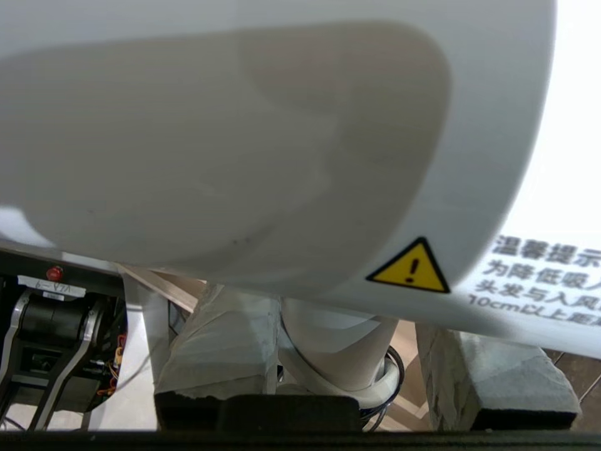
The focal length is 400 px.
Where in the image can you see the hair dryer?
[231,125]

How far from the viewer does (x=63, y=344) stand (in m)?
0.775

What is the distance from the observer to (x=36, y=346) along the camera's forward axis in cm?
76.2

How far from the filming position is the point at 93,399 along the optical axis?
0.814 metres

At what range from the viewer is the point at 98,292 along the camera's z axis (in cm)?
74.9

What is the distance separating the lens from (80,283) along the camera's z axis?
73.1 cm
